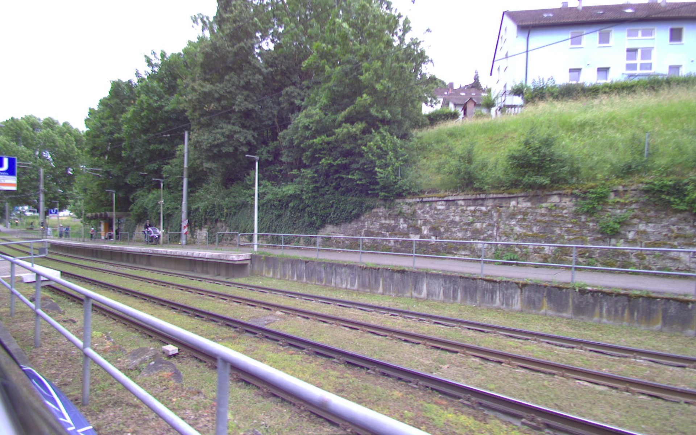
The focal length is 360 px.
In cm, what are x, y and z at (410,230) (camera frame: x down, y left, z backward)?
(51, -259, -1376)

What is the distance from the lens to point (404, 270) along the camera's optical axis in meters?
10.5

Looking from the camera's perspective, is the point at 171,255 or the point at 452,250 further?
the point at 171,255

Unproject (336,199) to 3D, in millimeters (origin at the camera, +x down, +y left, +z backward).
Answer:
(-717, 259, -16327)

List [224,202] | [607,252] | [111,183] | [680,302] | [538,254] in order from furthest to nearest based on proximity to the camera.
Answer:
[111,183], [224,202], [538,254], [607,252], [680,302]

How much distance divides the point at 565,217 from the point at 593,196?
0.90 meters

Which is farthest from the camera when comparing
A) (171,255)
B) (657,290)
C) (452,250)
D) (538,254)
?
(171,255)

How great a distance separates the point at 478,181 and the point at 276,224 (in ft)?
34.4

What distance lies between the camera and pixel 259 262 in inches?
599

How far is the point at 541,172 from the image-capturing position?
11.0 m

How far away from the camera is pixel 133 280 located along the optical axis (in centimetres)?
1659

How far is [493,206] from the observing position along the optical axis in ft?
39.1

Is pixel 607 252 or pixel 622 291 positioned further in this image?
pixel 607 252

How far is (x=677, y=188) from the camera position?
892 cm

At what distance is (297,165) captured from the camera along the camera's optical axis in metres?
21.1

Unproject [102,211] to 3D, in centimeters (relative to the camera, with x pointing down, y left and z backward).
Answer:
(-48, 2720, -4099)

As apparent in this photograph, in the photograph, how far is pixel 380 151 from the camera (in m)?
14.4

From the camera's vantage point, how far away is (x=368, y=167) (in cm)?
1517

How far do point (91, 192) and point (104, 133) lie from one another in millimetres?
8940

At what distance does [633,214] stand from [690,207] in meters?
1.10

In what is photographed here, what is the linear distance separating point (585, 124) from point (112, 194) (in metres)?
36.3

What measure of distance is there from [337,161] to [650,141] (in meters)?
10.3

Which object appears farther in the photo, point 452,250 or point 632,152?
point 452,250
